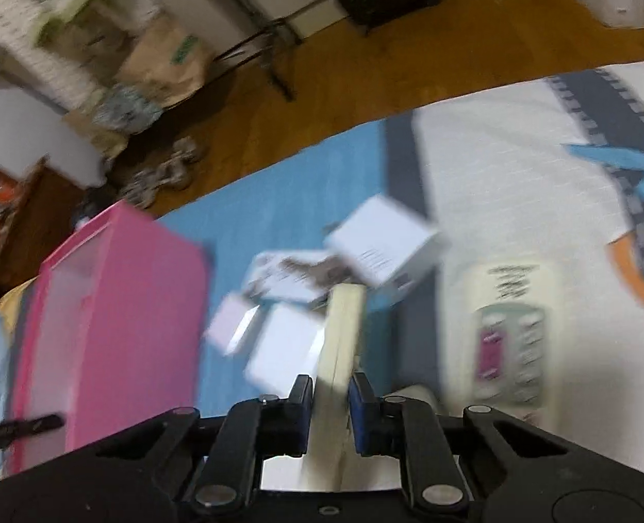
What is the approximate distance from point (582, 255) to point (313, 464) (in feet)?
0.554

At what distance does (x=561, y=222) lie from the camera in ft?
0.610

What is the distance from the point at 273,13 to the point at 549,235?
1.486 meters

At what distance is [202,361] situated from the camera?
0.299m

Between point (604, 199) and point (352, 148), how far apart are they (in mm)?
206

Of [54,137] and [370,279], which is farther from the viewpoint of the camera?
[54,137]

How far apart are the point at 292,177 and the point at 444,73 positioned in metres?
0.795

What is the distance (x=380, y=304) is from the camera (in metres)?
0.233

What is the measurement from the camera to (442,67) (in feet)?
3.049

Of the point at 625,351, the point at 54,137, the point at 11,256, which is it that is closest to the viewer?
the point at 625,351

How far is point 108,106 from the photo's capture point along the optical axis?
1.273m

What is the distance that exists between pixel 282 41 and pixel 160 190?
0.759 metres

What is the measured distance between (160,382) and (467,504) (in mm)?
260

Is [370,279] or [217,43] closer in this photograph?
[370,279]

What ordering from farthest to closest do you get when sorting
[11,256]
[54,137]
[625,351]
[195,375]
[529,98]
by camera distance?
[54,137], [11,256], [195,375], [529,98], [625,351]

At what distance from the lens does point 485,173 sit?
230 mm

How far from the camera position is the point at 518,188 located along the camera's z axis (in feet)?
0.694

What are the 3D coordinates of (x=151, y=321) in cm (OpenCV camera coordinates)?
(-12.9, 4.3, 26.9)

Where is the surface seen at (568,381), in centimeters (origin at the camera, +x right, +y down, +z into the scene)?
(11.8, 5.5, 15.0)

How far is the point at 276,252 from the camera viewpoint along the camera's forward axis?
0.301 meters

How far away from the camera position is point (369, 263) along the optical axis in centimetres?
22.0

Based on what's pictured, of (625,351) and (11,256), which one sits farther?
(11,256)

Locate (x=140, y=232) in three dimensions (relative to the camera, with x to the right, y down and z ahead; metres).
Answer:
(-0.142, -0.025, 0.278)
